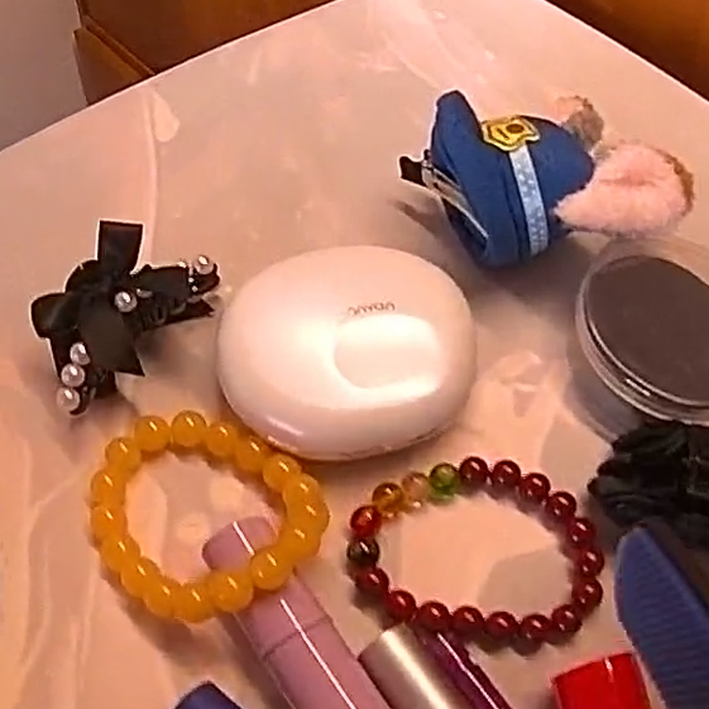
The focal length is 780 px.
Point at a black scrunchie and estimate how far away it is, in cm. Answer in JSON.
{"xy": [689, 483], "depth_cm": 20.5}
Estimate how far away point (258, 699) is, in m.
0.198
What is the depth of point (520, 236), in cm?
26.0
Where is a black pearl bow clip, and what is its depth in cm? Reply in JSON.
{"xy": [114, 312], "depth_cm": 25.0}
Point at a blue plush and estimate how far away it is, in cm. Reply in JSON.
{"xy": [531, 173], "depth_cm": 25.2}
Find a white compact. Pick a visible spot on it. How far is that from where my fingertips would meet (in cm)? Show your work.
Where the fingertips would meet: at (300, 521), depth: about 13.1 cm
White compact: at (348, 363), depth: about 23.5 cm
Forward = object depth - fingertip depth = 23.5 - 13.1 = 10.4 cm
Right of the fingertips: about 1.4 cm
Down from the fingertips: about -2.1 cm
Distance = sqrt(forward^2 + right^2 + down^2) = sqrt(10.4^2 + 1.4^2 + (-2.1)^2) = 10.7 cm
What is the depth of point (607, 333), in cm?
24.0
